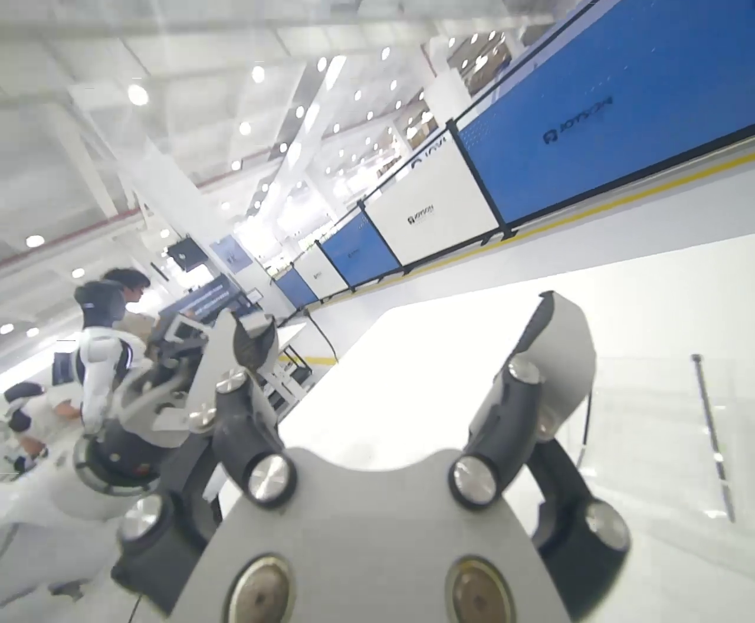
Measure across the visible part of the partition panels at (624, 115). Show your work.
True size: about 88.2 cm
Edge pixels: (590, 25), (647, 175)
Size in pixels = sqrt((647 - 590)^2 + (175 - 25)^2) = 160 px
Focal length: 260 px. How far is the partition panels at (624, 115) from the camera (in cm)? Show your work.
Depth = focal length * true size / size in pixels = 260 * 88.2 / 160 = 143.3 cm
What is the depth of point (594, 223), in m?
1.702
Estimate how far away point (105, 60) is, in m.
2.211
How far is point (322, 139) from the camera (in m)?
5.075
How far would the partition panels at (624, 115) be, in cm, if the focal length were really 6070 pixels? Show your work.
Depth = focal length * true size / size in pixels = 6070 * 88.2 / 160 = 3346.1 cm
